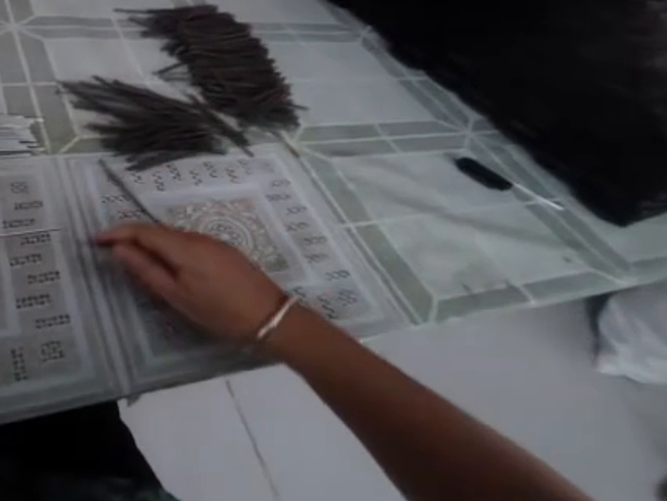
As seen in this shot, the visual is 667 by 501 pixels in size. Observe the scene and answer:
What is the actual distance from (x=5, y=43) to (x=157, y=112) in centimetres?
20.8

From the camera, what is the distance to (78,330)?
1.139 feet

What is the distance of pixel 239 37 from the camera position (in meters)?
0.58

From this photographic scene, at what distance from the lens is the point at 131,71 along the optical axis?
489mm

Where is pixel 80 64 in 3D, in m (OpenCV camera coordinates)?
(-0.249, -0.257, 0.460)

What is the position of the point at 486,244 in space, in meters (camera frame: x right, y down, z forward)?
(0.141, -0.016, 0.634)

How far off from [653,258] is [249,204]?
49.7 centimetres

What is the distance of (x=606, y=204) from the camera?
2.511 feet

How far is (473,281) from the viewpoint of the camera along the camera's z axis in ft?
1.94

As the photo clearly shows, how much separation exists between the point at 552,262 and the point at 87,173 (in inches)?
19.00

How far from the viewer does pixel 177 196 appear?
445 millimetres

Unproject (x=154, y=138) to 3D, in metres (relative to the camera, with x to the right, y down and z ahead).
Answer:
(-0.155, -0.134, 0.458)

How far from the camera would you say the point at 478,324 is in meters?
1.88

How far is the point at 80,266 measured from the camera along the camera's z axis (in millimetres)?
367

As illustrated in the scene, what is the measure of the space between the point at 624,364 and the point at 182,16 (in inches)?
69.80

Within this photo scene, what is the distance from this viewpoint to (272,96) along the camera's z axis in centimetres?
57.2
